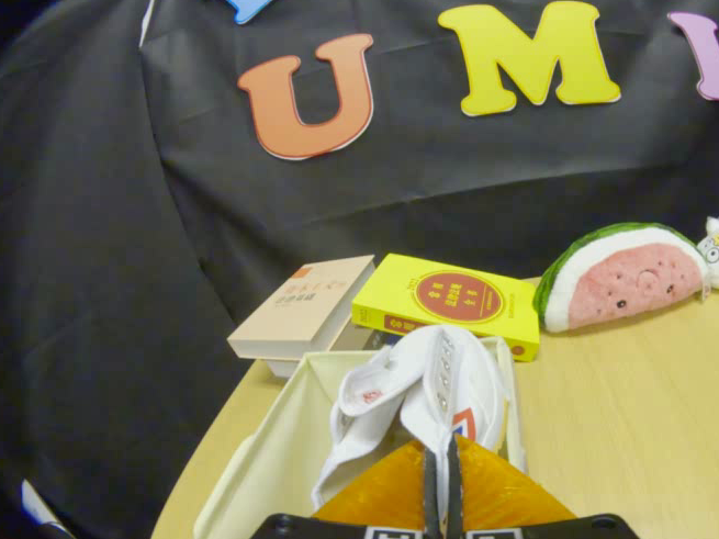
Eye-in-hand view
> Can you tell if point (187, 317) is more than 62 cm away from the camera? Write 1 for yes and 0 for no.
1
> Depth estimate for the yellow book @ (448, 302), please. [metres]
About 0.484 m.
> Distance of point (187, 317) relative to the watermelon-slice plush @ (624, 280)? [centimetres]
roughly 97.1 cm
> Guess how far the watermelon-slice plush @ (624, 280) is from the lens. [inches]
Roughly 15.1 in.
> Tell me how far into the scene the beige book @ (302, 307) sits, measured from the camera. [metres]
It's roughly 0.532 m from the lens.
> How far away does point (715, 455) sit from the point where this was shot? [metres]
The camera is 0.152 m from point (715, 455).
